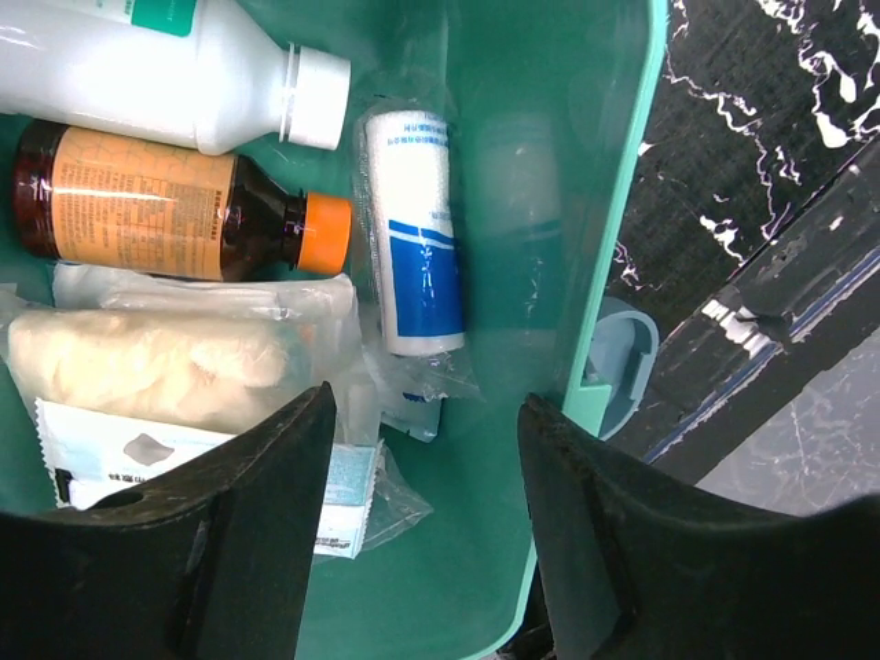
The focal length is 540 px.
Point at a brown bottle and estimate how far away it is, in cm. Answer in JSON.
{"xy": [99, 198], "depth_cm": 15.9}
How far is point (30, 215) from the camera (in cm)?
15.7
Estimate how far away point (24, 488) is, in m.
0.166
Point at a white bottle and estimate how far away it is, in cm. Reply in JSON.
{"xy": [172, 72], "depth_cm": 14.4}
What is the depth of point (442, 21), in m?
0.185
